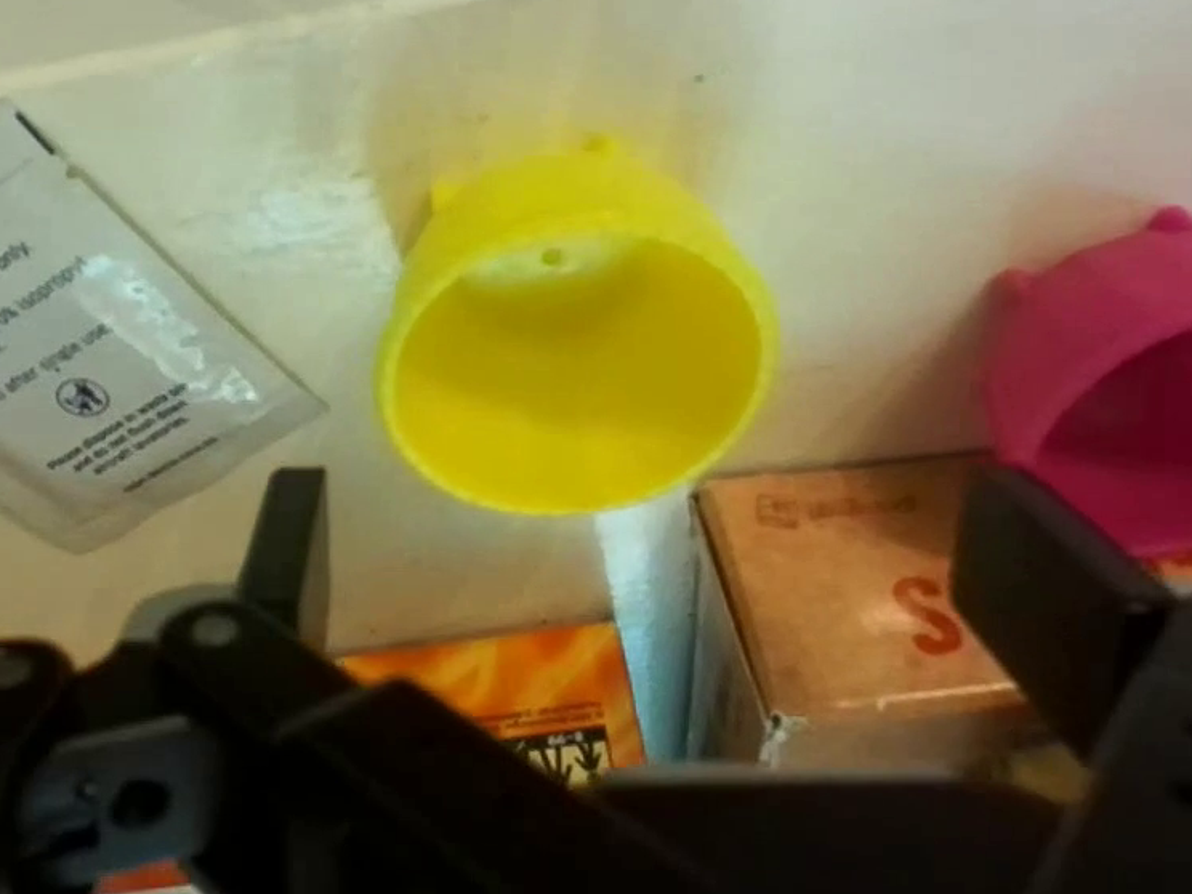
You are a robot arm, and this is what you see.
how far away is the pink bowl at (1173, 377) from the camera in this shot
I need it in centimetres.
approx. 21.1 cm
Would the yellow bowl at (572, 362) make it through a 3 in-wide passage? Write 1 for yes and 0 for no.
1
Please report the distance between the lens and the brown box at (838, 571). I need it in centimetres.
approx. 21.6 cm
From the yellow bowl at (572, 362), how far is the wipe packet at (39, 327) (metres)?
approx. 0.090 m
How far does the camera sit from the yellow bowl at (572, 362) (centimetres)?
approx. 19.8 cm
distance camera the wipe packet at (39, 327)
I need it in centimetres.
approx. 19.7 cm
